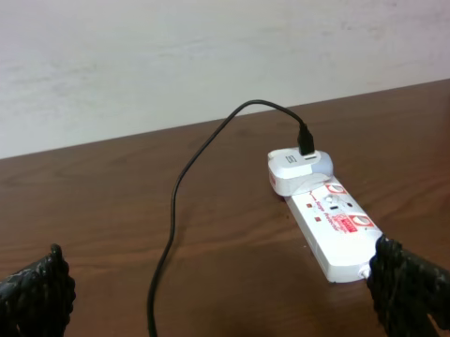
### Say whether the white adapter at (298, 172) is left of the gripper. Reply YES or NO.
NO

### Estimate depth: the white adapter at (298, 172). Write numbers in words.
Thirty-three centimetres

